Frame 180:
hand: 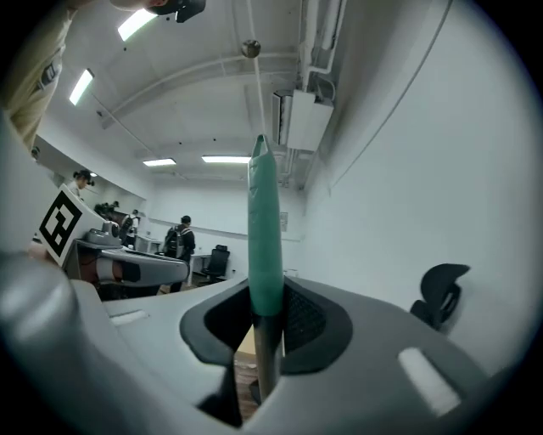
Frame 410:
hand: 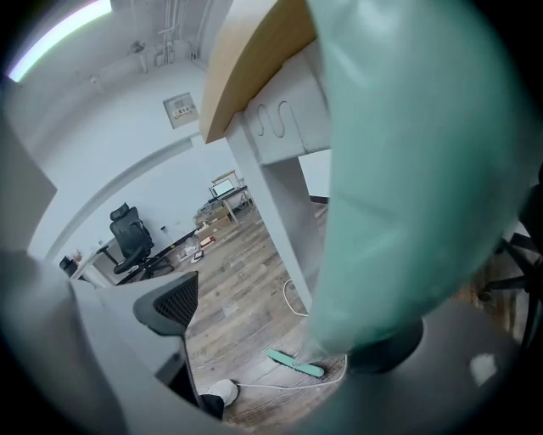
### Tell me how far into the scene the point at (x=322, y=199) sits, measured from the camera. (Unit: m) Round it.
1.3

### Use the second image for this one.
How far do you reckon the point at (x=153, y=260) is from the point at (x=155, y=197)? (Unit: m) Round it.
1.0

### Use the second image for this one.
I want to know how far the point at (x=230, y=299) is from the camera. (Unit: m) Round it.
0.7

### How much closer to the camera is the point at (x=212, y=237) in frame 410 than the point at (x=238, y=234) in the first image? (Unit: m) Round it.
1.9

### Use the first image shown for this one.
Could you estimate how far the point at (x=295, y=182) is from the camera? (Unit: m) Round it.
3.4

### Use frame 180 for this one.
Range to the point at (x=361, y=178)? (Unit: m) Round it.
1.0

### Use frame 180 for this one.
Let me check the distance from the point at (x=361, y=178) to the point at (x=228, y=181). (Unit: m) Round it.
3.6

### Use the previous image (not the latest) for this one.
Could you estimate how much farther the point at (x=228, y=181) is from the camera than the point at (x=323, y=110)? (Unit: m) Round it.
2.6

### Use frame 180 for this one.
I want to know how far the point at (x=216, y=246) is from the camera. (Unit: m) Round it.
3.3

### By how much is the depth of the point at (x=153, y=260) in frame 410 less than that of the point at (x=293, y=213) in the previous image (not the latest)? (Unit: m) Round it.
1.9

